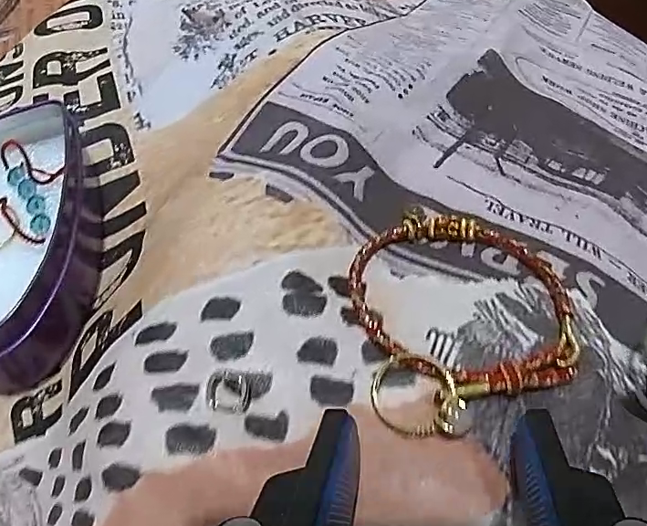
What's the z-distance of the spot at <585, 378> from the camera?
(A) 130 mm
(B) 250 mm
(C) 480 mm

A

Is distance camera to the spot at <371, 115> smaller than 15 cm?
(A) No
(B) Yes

A

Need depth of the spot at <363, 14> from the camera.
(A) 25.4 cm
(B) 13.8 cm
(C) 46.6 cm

A

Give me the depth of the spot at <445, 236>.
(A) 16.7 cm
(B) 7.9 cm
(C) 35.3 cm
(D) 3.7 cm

A

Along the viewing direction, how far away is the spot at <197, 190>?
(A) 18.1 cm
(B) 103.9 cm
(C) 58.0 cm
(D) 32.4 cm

A

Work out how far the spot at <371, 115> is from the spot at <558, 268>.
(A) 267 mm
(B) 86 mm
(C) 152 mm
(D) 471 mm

B

